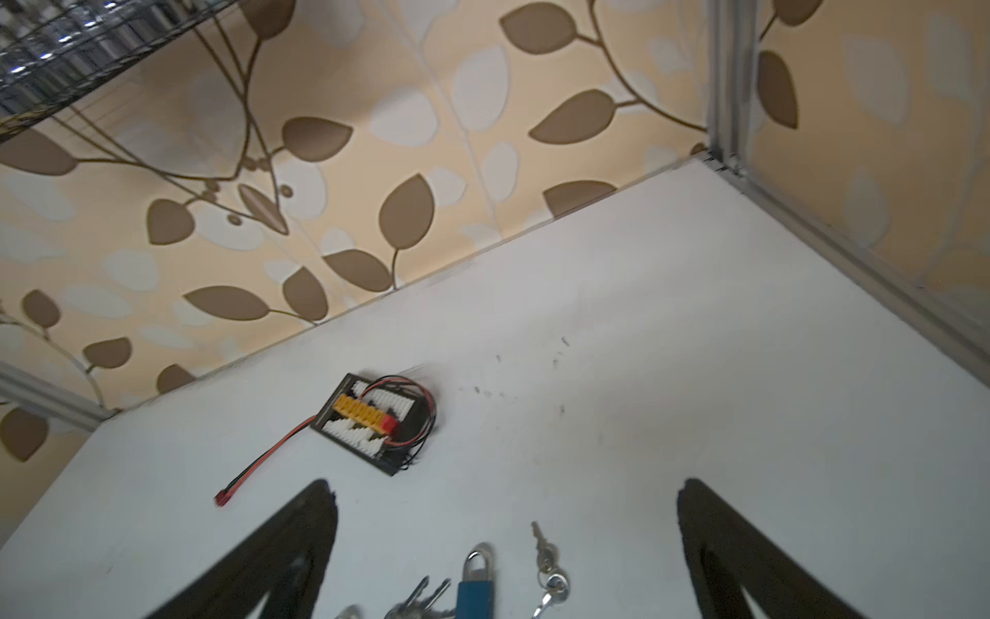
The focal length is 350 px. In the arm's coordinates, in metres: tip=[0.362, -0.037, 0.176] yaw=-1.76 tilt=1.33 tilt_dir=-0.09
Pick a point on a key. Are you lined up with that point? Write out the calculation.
Key: pixel (544, 551)
Spot straight below the gripper: (609, 611)
Gap right in the picture ≈ -0.036 m
Gap up in the picture ≈ 0.032 m
Picture right, in the arm's axes = (cos(yaw), sin(yaw)) = (cos(-1.76), sin(-1.76)) = (-0.188, -0.982)
Picture up, in the arm's axes = (-sin(yaw), cos(yaw)) = (0.982, -0.188)
Move = gap right × picture right + gap up × picture up = -0.036 × (-0.188, -0.982) + 0.032 × (0.982, -0.188) = (0.038, 0.029) m
New position = tip + move = (0.362, -0.037) + (0.038, 0.029) = (0.400, -0.008) m
Distance to move = √(0.038² + 0.029²) = 0.048 m
Lined up (within 0.02 m)? 0.048 ≥ 0.02, so no
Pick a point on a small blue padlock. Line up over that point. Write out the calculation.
Small blue padlock: pixel (476, 589)
Spot straight below the gripper: (609, 611)
Gap right in the picture ≈ -0.084 m
Gap up in the picture ≈ 0.014 m
Picture right, in the arm's axes = (cos(yaw), sin(yaw)) = (cos(-1.76), sin(-1.76)) = (-0.188, -0.982)
Picture up, in the arm's axes = (-sin(yaw), cos(yaw)) = (0.982, -0.188)
Move = gap right × picture right + gap up × picture up = -0.084 × (-0.188, -0.982) + 0.014 × (0.982, -0.188) = (0.030, 0.080) m
New position = tip + move = (0.362, -0.037) + (0.030, 0.080) = (0.392, 0.043) m
Distance to move = √(0.030² + 0.080²) = 0.085 m
Lined up before the move (within 0.02 m)? 0.085 ≥ 0.02, so no
